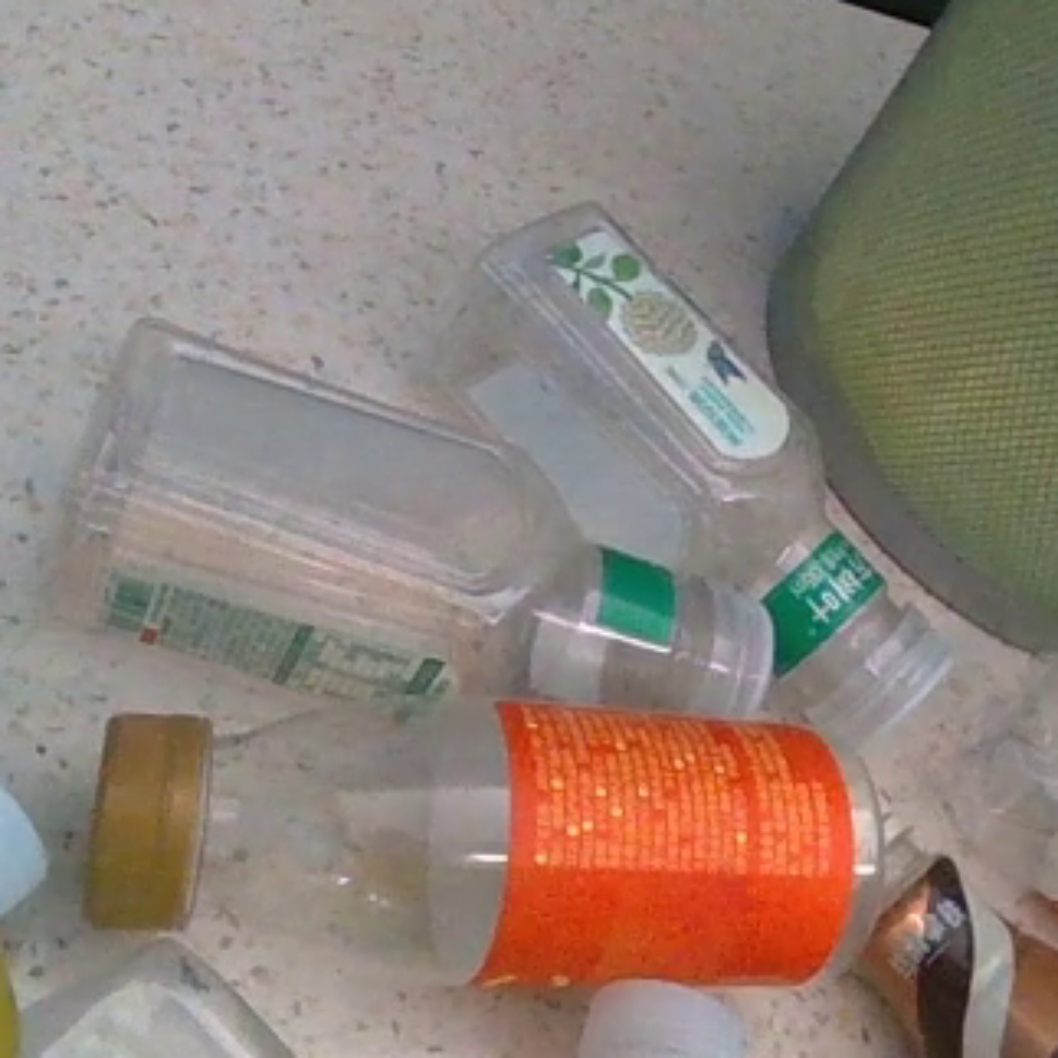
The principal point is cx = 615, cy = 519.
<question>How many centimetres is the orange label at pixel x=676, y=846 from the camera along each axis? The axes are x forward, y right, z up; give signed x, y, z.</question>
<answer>25.0, 1.2, -6.4</answer>
